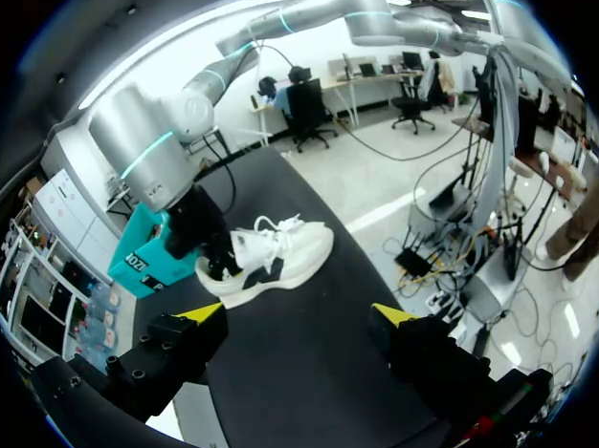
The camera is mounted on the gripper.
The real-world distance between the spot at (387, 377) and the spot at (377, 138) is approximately 108in.
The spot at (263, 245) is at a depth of 14in.
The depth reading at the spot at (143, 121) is 7in.
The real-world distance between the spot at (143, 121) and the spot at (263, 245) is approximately 11in.
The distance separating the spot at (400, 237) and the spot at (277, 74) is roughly 117in.
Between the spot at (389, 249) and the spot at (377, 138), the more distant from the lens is the spot at (377, 138).
